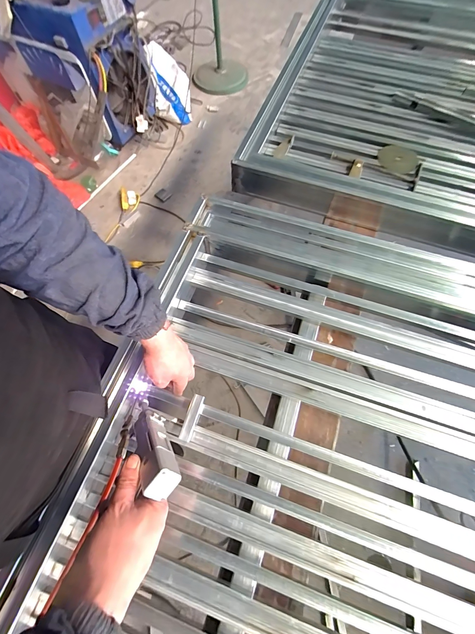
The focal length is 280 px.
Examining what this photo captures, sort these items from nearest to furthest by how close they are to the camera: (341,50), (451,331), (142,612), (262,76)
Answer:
(142,612)
(451,331)
(341,50)
(262,76)

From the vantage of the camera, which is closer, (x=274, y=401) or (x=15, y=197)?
(x=15, y=197)

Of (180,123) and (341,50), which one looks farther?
(180,123)

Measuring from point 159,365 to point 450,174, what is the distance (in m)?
0.90

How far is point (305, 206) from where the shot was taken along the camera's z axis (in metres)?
0.78

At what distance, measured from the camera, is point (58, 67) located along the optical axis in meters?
1.39

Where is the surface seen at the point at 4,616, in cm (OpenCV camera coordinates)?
(-33.1, 42.4, 40.2)

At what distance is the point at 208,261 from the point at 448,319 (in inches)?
21.35

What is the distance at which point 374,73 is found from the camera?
3.116ft

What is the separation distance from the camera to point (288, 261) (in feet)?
2.10

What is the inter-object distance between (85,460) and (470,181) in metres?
1.12

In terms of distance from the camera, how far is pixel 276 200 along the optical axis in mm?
795

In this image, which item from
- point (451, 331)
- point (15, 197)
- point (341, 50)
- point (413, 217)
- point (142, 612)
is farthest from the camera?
point (341, 50)

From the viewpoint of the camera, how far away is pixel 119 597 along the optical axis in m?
0.28

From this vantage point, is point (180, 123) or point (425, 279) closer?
point (425, 279)

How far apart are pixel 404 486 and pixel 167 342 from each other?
0.47 meters

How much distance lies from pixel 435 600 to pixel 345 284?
558 millimetres

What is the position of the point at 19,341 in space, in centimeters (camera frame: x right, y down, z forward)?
(-20.8, 2.3, 27.0)

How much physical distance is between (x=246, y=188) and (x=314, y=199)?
195 millimetres

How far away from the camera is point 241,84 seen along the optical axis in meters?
2.02

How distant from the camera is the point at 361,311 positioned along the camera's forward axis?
63.1 centimetres

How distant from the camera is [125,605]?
284 millimetres

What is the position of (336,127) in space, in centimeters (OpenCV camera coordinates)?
(29.4, -56.2, 84.2)
